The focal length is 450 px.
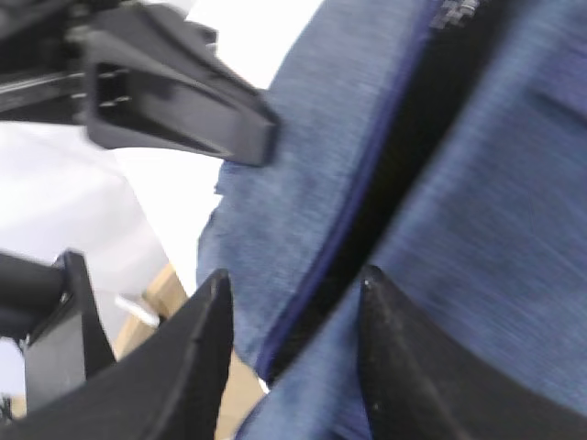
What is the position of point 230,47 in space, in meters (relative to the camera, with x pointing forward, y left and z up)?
(0.566, 0.081, 0.196)

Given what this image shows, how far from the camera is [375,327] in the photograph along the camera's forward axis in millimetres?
99

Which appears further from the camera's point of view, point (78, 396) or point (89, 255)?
point (89, 255)

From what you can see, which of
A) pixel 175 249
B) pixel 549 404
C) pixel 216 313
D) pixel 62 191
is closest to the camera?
pixel 549 404

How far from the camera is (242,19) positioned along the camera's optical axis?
574 mm

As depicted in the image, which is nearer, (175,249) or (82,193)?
(175,249)

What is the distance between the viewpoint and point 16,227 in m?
1.092

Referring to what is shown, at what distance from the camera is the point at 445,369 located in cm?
7.4

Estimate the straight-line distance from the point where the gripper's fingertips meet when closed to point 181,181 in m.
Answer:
0.434

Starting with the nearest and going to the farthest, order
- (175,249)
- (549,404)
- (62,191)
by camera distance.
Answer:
(549,404), (175,249), (62,191)

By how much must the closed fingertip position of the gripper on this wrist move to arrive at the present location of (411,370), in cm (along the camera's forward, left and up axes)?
(-4.6, -2.0, -0.2)

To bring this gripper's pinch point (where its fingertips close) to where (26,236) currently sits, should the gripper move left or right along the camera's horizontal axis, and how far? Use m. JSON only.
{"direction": "left", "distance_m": 0.664}

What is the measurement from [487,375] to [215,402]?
2.33 inches

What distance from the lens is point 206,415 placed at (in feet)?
0.306

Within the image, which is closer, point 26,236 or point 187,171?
point 187,171

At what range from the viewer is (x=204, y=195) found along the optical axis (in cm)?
49.3

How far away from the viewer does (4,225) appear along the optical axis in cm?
106.9

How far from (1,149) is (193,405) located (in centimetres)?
107.7

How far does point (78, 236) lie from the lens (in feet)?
3.991

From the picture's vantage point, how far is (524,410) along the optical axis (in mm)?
61

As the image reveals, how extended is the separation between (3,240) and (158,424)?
1.236 metres

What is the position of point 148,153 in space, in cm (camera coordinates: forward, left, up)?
(60.1, 19.6, 6.7)

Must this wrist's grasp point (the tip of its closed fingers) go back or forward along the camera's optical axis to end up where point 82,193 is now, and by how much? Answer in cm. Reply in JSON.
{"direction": "forward", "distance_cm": 102.6}

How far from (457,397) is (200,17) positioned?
2.200 feet

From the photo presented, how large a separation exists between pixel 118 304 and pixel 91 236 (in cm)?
33.7

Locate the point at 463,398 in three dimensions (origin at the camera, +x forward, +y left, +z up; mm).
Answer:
(65, -24, -28)
